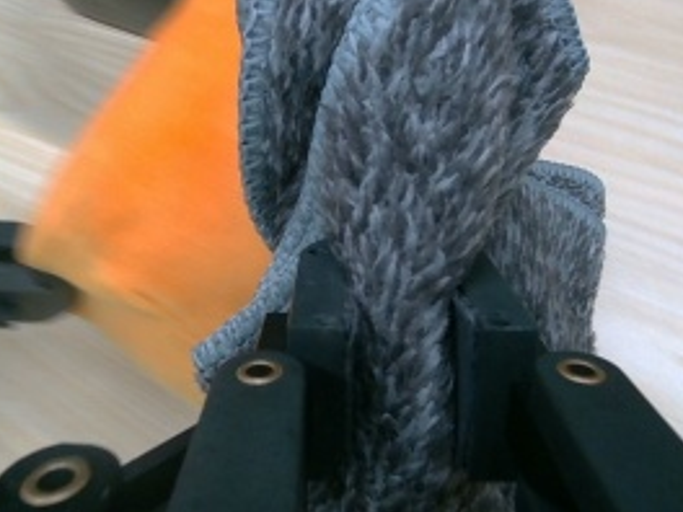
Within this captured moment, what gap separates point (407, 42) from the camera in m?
0.074

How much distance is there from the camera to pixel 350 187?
0.262 ft

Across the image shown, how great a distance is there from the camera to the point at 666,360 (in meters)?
0.214

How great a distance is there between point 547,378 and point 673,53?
286mm

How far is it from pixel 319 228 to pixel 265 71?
26 mm

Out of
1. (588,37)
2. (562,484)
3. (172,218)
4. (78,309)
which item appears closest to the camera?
(562,484)

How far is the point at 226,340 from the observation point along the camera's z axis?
3.72 inches

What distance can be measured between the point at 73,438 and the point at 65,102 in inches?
7.74

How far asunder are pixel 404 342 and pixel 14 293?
0.137 meters

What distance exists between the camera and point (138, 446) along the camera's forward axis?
224mm

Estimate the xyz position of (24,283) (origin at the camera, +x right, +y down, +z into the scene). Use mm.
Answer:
(-95, 8, 168)

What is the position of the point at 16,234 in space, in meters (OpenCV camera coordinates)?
(-0.102, -0.007, 0.176)

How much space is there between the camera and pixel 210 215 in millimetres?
161

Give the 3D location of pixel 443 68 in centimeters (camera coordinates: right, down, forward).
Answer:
(1.4, -2.5, 7.5)

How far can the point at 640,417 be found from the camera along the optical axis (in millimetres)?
62

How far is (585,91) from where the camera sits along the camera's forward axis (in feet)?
0.918

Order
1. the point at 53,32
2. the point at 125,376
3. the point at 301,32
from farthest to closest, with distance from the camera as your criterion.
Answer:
the point at 53,32
the point at 125,376
the point at 301,32

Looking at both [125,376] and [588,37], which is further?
[588,37]

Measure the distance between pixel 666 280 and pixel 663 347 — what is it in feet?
0.097

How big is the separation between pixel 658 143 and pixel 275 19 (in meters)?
0.236

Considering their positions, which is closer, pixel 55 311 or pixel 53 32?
pixel 55 311

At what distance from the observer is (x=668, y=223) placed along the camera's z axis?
240 mm

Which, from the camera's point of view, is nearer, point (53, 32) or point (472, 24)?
point (472, 24)
